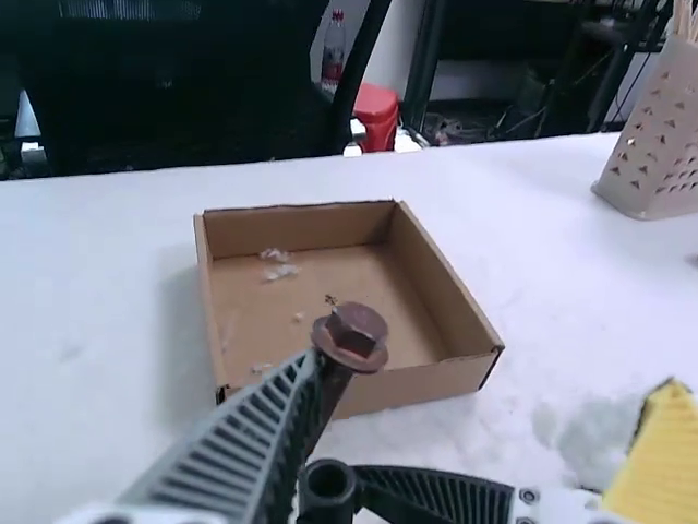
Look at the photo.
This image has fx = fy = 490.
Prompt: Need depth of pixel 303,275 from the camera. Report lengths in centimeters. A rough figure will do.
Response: approximately 37 cm

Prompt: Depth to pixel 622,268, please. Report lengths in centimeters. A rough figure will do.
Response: approximately 41 cm

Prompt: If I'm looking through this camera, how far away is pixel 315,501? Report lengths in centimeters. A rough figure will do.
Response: approximately 14 cm

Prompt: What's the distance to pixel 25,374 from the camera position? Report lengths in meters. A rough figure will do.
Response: approximately 0.29 m

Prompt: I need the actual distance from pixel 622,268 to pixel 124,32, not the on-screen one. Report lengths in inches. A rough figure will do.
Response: approximately 24 in

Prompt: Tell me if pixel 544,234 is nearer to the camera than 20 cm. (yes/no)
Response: no

